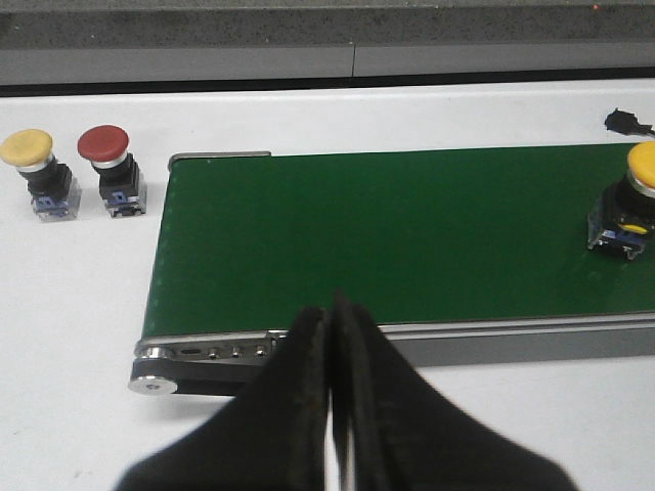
Prompt: Does the red button at (103, 143) stretch wider than 8 cm? Answer yes or no.
Response: No

